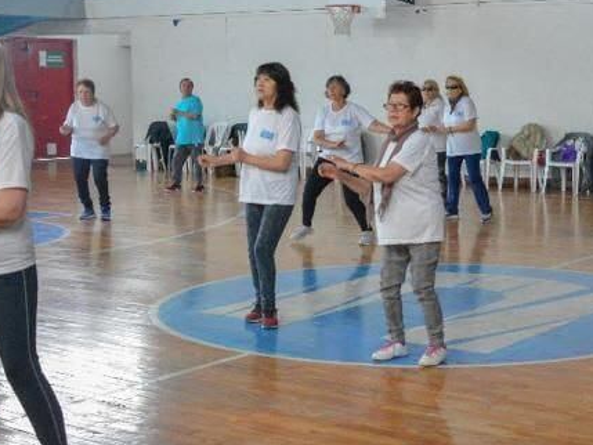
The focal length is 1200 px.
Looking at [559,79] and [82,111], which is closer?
[82,111]

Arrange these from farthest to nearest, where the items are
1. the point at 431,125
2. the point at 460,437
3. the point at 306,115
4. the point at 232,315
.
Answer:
the point at 306,115 → the point at 431,125 → the point at 232,315 → the point at 460,437

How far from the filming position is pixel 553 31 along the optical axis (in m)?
19.5

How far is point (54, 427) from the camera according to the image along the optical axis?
484 cm

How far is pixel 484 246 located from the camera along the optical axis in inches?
485

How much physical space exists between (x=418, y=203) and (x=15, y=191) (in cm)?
295

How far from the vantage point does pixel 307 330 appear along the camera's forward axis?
8265mm

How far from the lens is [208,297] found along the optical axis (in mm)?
9540

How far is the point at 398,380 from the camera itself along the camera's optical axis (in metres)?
6.87

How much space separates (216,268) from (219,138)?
12537 mm

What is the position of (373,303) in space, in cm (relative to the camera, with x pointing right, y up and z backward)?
(60, -62, -921)

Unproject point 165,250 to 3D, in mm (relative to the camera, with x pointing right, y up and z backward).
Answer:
(-1304, -283, -12236)

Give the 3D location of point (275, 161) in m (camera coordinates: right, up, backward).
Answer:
(-0.14, 0.42, -8.16)

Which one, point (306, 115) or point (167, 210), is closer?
point (167, 210)

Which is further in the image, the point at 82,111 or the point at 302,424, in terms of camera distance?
the point at 82,111

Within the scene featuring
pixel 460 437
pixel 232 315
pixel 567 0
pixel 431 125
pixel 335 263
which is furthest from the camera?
pixel 567 0

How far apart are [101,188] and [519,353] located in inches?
330

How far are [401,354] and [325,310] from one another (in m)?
1.68

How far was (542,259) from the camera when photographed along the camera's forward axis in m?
11.4

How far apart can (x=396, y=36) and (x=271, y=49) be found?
2806mm

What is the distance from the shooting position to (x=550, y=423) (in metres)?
5.95

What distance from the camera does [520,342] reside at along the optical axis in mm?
7756

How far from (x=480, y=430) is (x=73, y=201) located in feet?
40.8
